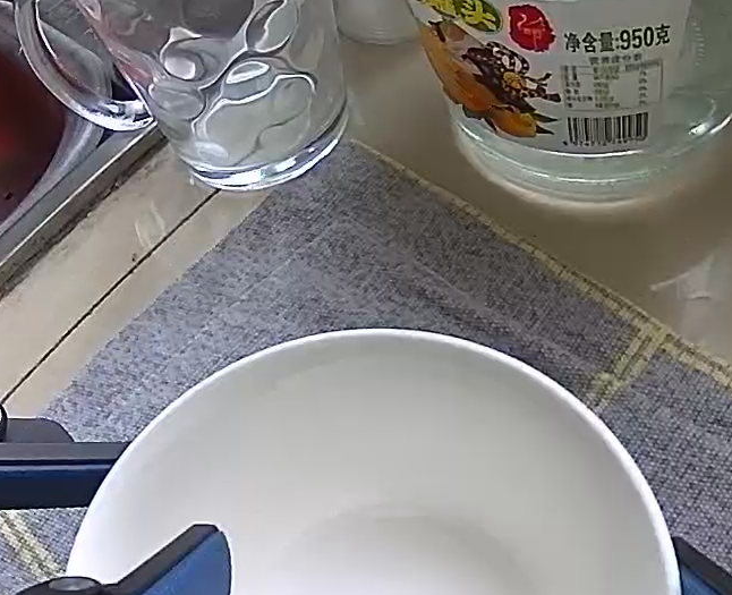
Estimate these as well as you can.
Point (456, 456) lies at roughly 14.8 cm from the camera.
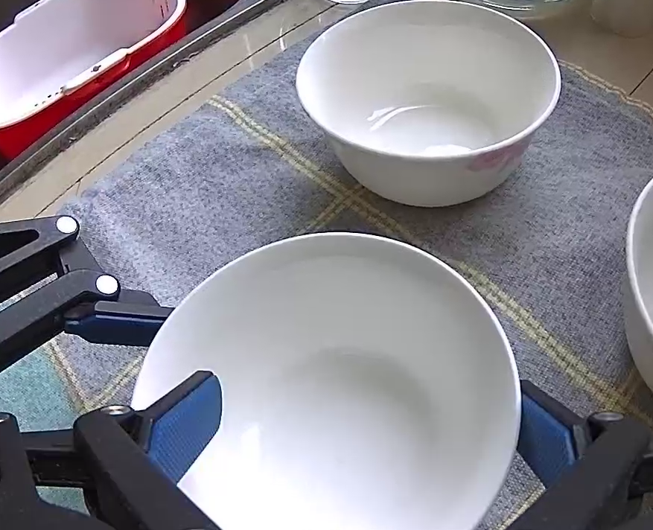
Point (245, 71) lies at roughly 32.9 cm from the camera.
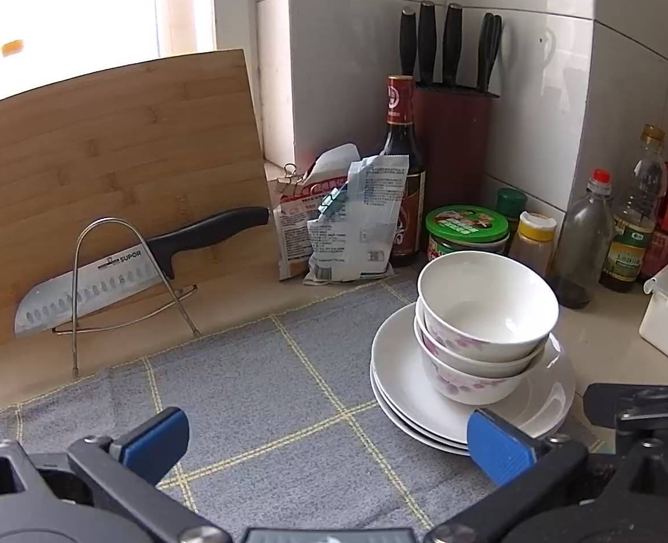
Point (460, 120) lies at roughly 50.8 cm from the camera.
